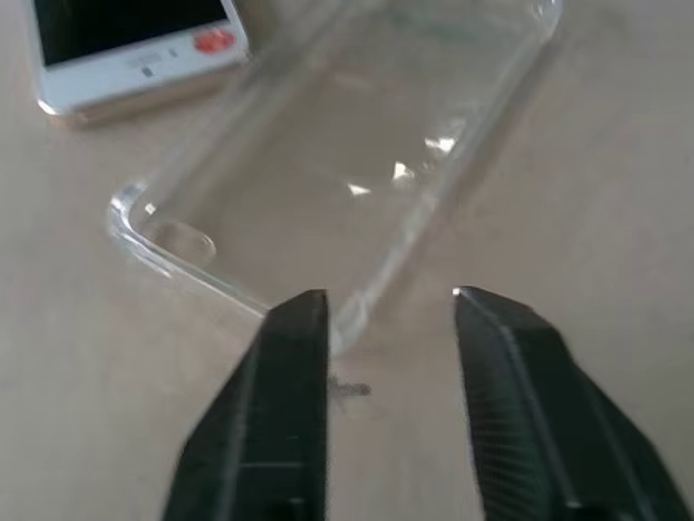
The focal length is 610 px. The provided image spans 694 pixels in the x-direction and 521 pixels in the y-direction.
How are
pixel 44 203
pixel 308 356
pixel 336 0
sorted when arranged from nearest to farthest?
pixel 308 356, pixel 44 203, pixel 336 0

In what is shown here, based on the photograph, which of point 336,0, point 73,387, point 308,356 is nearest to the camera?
point 308,356

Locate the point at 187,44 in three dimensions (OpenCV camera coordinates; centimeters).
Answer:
(-4.3, -5.9, 16.6)

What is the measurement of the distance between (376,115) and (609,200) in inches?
2.41

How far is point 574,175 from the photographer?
0.147 m

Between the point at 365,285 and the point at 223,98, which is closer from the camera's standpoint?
the point at 365,285

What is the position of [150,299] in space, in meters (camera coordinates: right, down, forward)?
(-0.043, 0.009, 0.134)

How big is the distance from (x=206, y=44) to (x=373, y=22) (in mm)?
49

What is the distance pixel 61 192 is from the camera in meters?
0.150

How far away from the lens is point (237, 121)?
0.526 ft

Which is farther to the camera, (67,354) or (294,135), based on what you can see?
(294,135)

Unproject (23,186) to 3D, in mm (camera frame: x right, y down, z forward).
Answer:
(-81, -19, 151)

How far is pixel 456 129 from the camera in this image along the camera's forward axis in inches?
6.17

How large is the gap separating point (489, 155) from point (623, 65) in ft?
0.163

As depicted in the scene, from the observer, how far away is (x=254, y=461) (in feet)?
0.203

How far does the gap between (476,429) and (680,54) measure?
13.2 centimetres

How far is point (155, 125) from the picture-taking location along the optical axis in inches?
6.32

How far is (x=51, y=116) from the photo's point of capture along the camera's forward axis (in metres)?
0.157

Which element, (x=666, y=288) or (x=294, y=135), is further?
(x=294, y=135)

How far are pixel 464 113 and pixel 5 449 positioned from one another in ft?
0.426

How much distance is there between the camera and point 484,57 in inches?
6.65

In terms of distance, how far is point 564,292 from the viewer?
13.1cm
